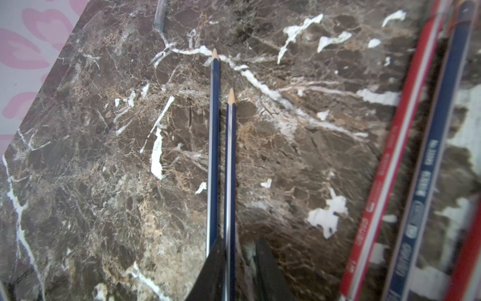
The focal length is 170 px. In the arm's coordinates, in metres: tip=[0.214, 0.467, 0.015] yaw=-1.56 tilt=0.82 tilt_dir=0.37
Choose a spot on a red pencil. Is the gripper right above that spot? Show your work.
Red pencil: at (356, 266)
Going straight down, the gripper lands at: (239, 247)
Offset right in the picture ≈ 0.056 m
Offset up in the picture ≈ -0.004 m
Picture right, in the arm's axes = (cos(yaw), sin(yaw)) = (cos(-1.56), sin(-1.56)) = (0.011, -1.000)
Picture up, in the arm's axes = (-sin(yaw), cos(yaw)) = (1.000, 0.011)
Move = offset right × picture right + offset up × picture up = 0.056 × (0.011, -1.000) + (-0.004) × (1.000, 0.011) = (-0.003, -0.056) m
Target = tip + move = (0.214, 0.467) + (-0.003, -0.056) = (0.211, 0.411) m
Distance to move = √((-0.003)² + (-0.056)²) = 0.056 m
Lined up (within 0.02 m)? 0.056 ≥ 0.02, so no
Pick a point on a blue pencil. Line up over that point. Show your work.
Blue pencil: at (414, 218)
Going straight down, the gripper lands at: (239, 247)
Offset right in the picture ≈ 0.081 m
Offset up in the picture ≈ 0.016 m
Picture right, in the arm's axes = (cos(yaw), sin(yaw)) = (cos(-1.56), sin(-1.56)) = (0.011, -1.000)
Picture up, in the arm's axes = (-sin(yaw), cos(yaw)) = (1.000, 0.011)
Move = offset right × picture right + offset up × picture up = 0.081 × (0.011, -1.000) + 0.016 × (1.000, 0.011) = (0.017, -0.081) m
Target = tip + move = (0.214, 0.467) + (0.017, -0.081) = (0.231, 0.386) m
Distance to move = √(0.017² + (-0.081)²) = 0.083 m
Lined up before moving (within 0.02 m)? 0.083 ≥ 0.02, so no
